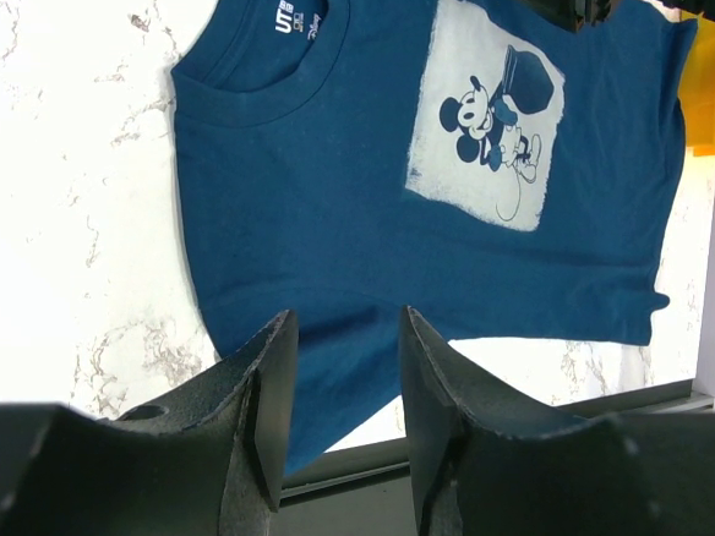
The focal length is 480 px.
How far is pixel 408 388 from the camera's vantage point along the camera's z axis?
0.118 meters

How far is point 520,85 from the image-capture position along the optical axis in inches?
18.12

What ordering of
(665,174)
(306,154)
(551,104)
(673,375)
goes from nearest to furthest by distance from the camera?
(306,154) < (551,104) < (665,174) < (673,375)

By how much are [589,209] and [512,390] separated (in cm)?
51.9

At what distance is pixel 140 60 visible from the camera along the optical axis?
27.5 cm

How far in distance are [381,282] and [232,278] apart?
12.3 cm

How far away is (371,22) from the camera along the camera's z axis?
1.177ft

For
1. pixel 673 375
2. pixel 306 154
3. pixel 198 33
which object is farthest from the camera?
pixel 673 375

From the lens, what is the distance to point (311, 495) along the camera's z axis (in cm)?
36.6

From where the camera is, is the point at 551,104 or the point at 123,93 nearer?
the point at 123,93

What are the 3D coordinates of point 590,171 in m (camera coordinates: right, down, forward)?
(0.261, -0.108, 0.535)

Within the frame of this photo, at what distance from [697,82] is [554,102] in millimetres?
270

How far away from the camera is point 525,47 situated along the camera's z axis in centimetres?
45.9

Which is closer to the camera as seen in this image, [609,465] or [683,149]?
[609,465]

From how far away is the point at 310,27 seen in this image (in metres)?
0.331

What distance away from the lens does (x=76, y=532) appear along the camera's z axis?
3.6 cm

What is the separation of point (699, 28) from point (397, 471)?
2.141 ft

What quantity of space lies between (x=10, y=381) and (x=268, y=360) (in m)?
0.230

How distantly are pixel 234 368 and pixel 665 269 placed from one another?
0.719m

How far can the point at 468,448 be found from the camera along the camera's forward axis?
0.061 metres

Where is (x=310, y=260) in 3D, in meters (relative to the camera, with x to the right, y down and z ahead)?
(-0.034, -0.006, 0.346)

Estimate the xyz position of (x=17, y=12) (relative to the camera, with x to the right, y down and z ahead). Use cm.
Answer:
(-17.6, -13.2, 24.1)

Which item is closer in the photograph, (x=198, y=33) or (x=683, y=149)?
(x=198, y=33)
